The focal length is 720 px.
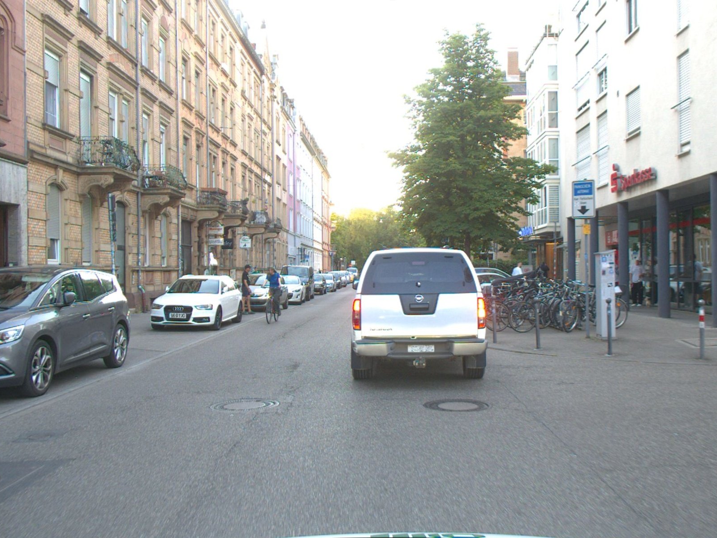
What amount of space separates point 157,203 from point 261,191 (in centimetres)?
2638

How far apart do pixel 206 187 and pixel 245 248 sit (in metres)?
8.45

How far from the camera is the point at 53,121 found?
2133 cm

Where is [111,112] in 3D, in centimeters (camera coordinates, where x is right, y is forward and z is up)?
(-826, 2457, 498)

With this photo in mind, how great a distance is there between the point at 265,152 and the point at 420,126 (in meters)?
21.3

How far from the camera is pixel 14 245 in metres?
18.5

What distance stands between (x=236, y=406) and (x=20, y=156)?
12887 millimetres

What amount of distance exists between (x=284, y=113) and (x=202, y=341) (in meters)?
50.6

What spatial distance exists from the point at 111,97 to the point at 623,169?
1687 cm

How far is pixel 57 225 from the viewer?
826 inches

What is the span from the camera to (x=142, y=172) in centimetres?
2759

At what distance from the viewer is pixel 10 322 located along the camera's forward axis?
9295 mm

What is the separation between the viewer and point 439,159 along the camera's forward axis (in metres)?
38.0

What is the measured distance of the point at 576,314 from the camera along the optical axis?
1658cm

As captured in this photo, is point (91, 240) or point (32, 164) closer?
point (32, 164)

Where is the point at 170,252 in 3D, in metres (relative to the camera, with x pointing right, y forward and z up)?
(-8.07, 31.38, 0.68)

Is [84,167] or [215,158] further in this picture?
[215,158]

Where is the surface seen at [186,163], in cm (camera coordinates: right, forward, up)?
(-812, 3457, 474)

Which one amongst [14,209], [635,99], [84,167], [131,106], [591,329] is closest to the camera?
[591,329]

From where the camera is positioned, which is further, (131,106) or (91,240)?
(131,106)

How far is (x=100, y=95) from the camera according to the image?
2371cm

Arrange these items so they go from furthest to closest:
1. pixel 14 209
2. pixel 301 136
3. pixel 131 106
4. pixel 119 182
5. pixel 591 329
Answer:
pixel 301 136, pixel 131 106, pixel 119 182, pixel 14 209, pixel 591 329

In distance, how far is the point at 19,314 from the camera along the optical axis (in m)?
9.57
